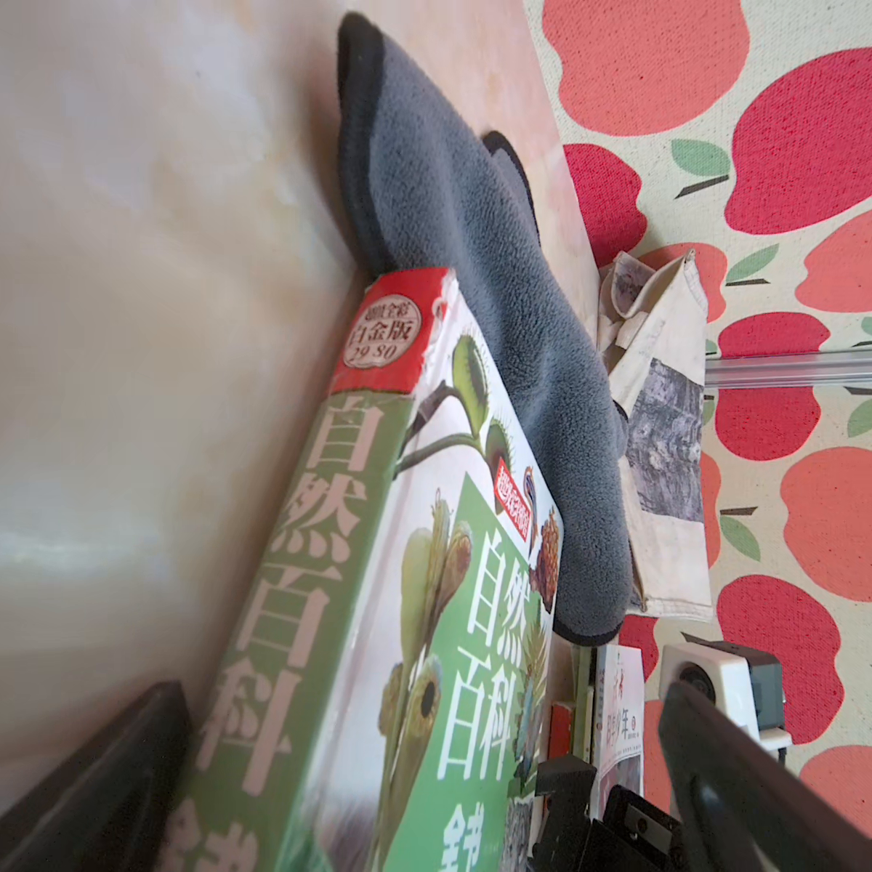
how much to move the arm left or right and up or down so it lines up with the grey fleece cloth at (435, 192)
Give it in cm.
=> right 0.3 cm and up 8.1 cm
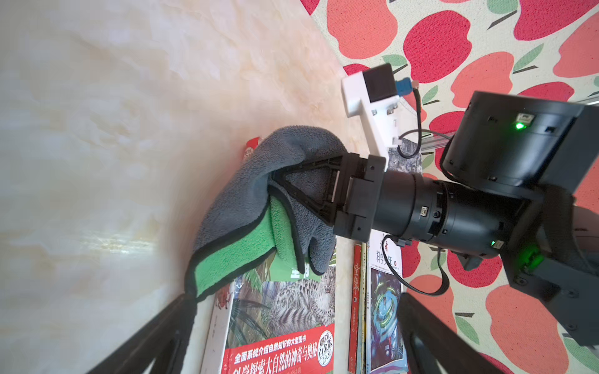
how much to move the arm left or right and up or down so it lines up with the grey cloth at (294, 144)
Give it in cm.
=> left 0.2 cm and up 3.2 cm
